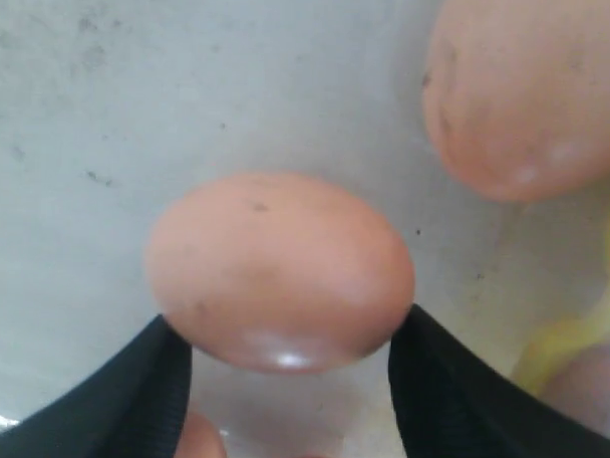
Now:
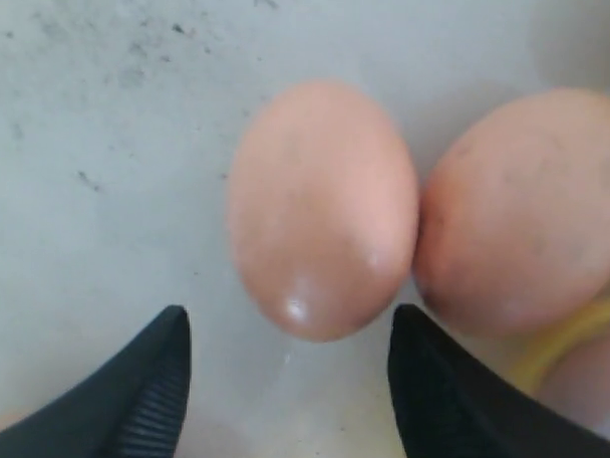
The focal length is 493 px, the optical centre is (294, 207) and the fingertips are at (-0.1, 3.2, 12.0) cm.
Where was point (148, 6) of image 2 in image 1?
out of view
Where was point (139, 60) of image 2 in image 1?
[94, 36]
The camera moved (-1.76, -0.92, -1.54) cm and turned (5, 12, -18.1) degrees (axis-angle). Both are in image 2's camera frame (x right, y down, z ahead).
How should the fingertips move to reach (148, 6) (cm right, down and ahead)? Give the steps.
In image 1: out of view, so can't triangulate
Depth ≈ 11.9 cm
Right of the camera = (x − centre x) × depth ÷ focal length = (148 − 294) × 11.9 ÷ 493 = -3.5 cm
Down from the camera = (y − centre y) × depth ÷ focal length = (6 − 207) × 11.9 ÷ 493 = -4.9 cm
From the fingertips = (right, down, depth) − fingertips = (-3.5, -4.9, 11.9) − (-0.1, 3.2, 12.0) = (-3.4, -8.1, -0.1) cm
Would closing now pinch that exact spot? no
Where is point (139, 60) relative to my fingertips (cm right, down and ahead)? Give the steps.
In image 1: (94, 36)
Lens distortion: small
Corrected for the turn = (94, 36) rotated by (-5, -12, 18.1) degrees = (36, -6)
Shift in x = 36 − 139 = -103 px
Pixels from centre = 36 − 294 = -258 px
Depth = (focal length × move right − pixels from centre × move ahead) ÷ shift = (493 × (-1.76) − (-258) × (-1.54)) ÷ (-103) = (-867.68 − 397.32) ÷ (-103) = -1265 ÷ (-103) = 12.3 cm
Right of the camera = (x − centre x) × depth ÷ focal length = (139 − 294) × 12.3 ÷ 493 = -3.9 cm
Down from the camera = (y − centre y) × depth ÷ focal length = (60 − 207) × 12.3 ÷ 493 = -3.7 cm
From the fingertips = (right, down, depth) − fingertips = (-3.9, -3.7, 12.3) − (-0.1, 3.2, 12.0) = (-3.8, -6.9, 0.3) cm
Would closing now pinch that exact spot? no
